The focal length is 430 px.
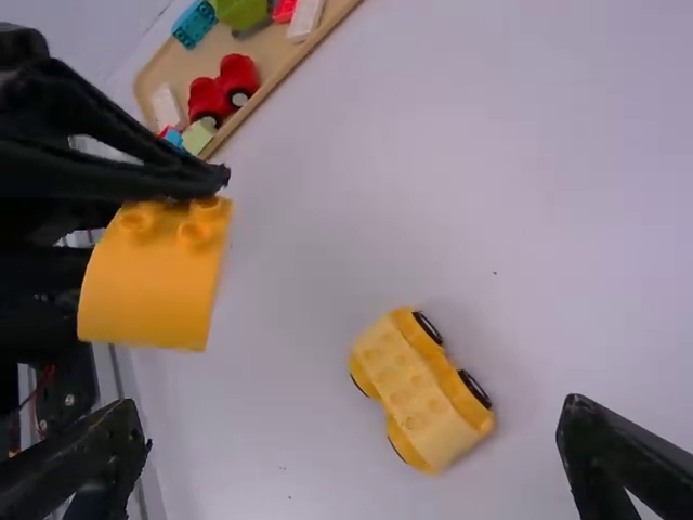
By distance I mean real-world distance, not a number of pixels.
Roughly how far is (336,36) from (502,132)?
0.771 ft

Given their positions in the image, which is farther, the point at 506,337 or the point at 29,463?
the point at 506,337

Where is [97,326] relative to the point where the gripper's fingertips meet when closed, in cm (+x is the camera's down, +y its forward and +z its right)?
(-1.9, 1.6, -6.7)

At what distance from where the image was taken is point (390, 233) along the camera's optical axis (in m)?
0.33

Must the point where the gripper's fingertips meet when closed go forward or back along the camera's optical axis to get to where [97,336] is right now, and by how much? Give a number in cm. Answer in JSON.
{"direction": "forward", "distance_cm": 1.8}

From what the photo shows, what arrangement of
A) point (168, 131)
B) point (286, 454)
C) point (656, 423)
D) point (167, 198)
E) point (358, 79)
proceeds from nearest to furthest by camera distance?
point (167, 198)
point (656, 423)
point (286, 454)
point (358, 79)
point (168, 131)

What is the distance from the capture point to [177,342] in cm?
11.5

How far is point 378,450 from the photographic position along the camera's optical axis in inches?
11.08

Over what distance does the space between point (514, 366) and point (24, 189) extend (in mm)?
252

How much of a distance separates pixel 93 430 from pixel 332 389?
244 millimetres

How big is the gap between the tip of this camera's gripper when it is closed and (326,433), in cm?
22.7

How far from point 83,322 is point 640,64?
35.1 centimetres

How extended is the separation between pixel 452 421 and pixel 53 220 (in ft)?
0.68

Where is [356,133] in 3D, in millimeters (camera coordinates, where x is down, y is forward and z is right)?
(-119, 387, 8)

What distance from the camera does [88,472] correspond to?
77mm

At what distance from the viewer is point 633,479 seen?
0.07 m

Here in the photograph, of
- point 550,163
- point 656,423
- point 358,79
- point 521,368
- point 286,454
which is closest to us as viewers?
point 656,423

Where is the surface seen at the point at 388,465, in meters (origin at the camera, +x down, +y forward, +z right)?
(0.130, 0.275, 0.026)

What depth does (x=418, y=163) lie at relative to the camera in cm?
34.3

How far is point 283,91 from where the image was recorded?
0.46 m

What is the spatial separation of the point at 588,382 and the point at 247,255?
0.963 ft

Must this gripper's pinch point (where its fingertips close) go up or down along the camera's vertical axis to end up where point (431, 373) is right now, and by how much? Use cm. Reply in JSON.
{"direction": "down", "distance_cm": 2.8}

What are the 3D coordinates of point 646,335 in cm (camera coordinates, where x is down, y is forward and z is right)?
(3.9, 23.1, 16.4)

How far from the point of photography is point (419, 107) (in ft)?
1.19

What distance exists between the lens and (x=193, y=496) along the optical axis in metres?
0.34

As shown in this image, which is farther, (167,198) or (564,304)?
(564,304)

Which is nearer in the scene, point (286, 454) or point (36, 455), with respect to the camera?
point (36, 455)
